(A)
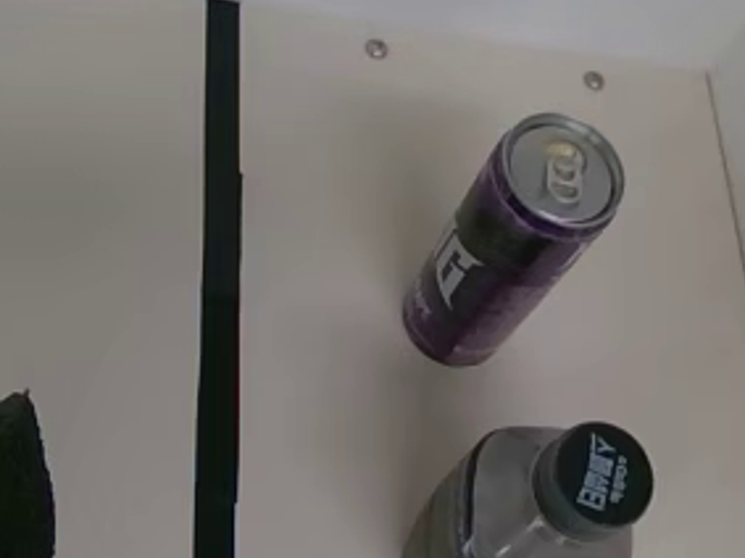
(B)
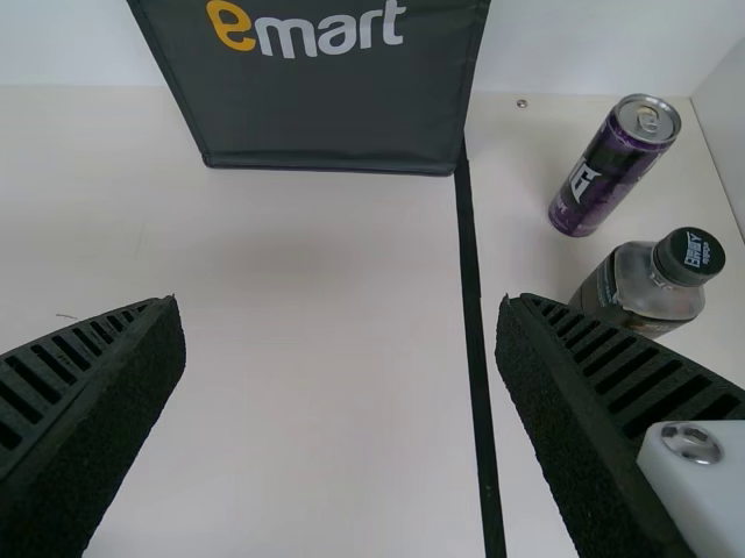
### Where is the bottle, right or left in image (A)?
Right.

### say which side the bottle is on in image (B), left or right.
Right.

